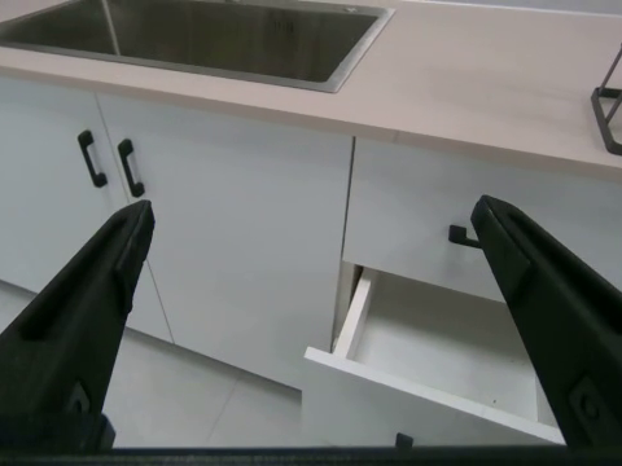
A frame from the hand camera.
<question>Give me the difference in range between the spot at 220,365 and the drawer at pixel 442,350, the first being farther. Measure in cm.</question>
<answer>28.7</answer>
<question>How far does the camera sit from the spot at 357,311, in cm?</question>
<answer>60.1</answer>
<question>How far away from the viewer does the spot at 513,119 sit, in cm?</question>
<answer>48.2</answer>
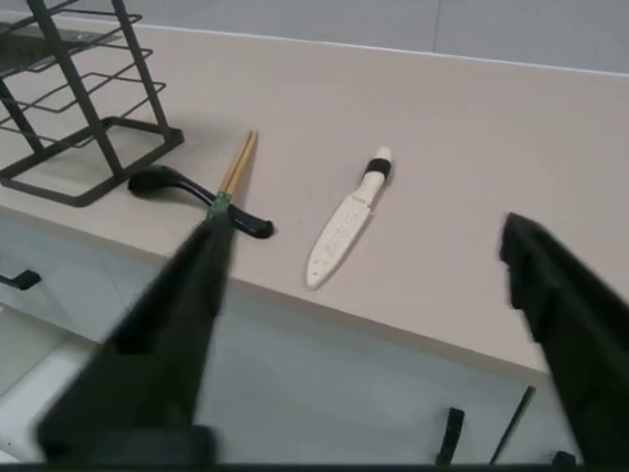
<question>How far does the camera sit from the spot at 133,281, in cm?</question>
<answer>41.3</answer>
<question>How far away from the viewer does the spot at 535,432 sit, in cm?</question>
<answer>30.7</answer>
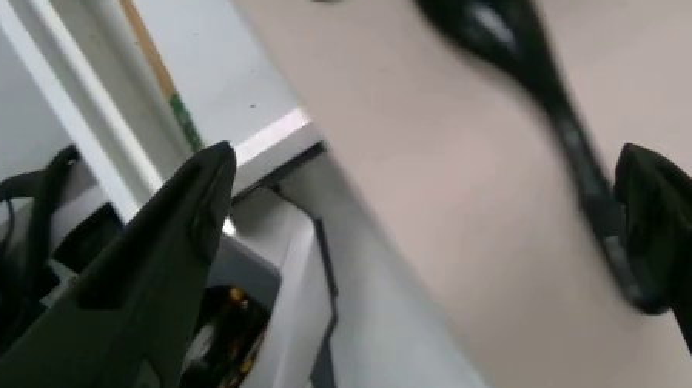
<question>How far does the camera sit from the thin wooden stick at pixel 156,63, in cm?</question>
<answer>61.2</answer>
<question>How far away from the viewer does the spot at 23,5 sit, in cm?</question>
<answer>46.7</answer>
